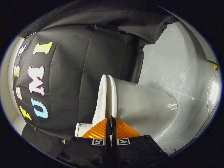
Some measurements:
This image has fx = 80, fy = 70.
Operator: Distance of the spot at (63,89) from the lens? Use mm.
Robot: About 623 mm
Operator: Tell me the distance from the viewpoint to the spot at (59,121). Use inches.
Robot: About 25.7 in
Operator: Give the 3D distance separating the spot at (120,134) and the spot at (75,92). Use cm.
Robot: About 67.2 cm
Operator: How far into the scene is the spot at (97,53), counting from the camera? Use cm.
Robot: About 63.3 cm
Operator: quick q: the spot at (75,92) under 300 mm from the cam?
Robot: Nope
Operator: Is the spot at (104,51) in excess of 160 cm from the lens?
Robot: Nope
